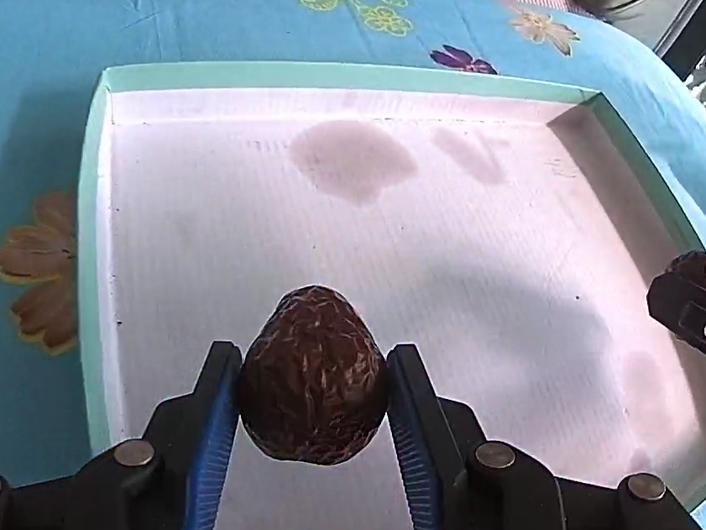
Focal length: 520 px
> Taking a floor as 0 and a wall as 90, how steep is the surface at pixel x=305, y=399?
23°
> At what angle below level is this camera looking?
55°
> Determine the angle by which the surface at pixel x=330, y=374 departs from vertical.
86°
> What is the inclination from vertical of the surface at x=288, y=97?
13°
